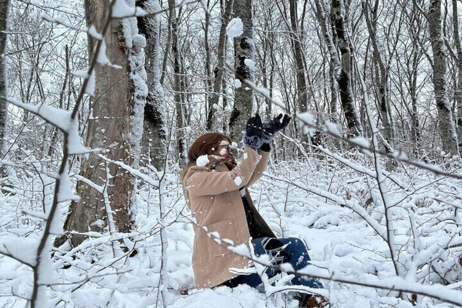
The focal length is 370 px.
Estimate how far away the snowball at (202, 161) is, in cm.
185.3
